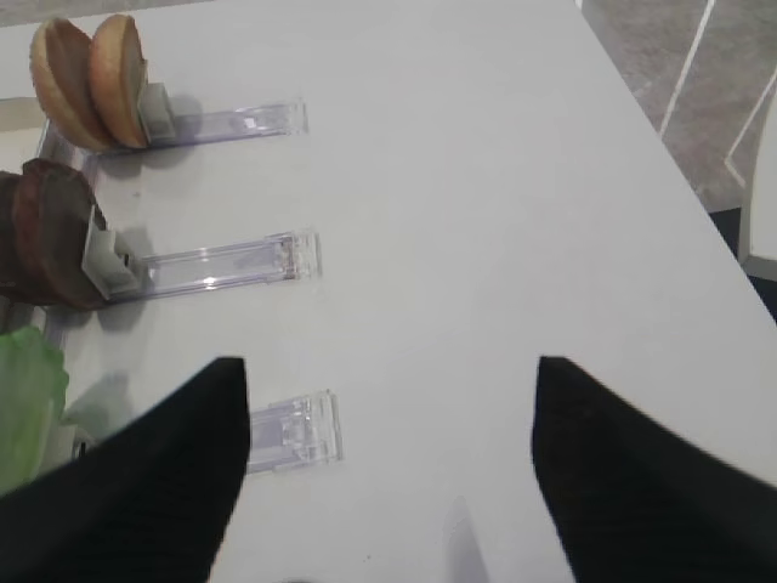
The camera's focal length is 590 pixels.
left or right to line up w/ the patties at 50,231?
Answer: left
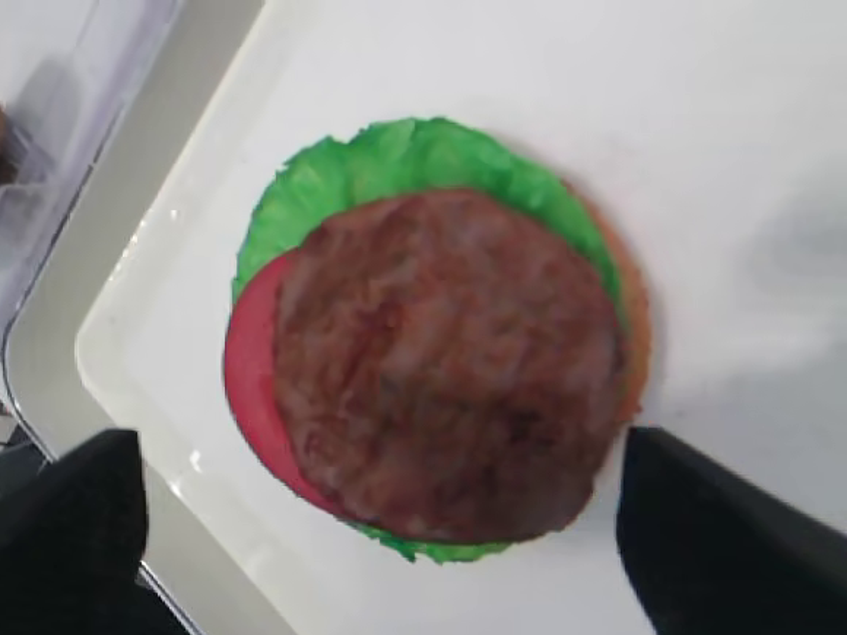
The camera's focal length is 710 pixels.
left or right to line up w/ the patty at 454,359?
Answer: right
